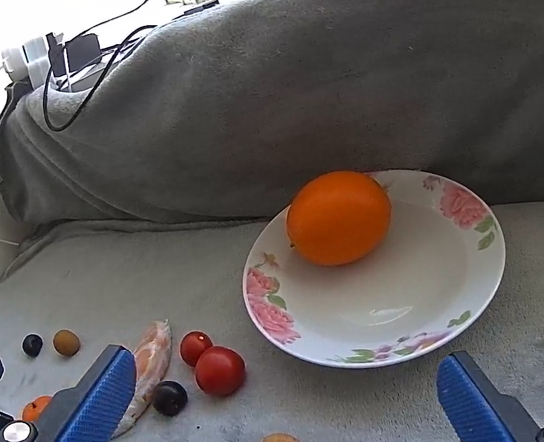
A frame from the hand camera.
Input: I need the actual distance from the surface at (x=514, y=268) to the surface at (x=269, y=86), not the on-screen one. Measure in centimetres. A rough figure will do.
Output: 22 cm.
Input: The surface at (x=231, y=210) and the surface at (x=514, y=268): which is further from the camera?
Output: The surface at (x=231, y=210).
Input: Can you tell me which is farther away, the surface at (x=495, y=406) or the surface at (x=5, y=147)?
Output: The surface at (x=5, y=147).
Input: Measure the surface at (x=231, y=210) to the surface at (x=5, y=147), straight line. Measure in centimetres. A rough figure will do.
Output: 34 cm.
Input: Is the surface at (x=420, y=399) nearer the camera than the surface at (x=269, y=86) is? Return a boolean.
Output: True
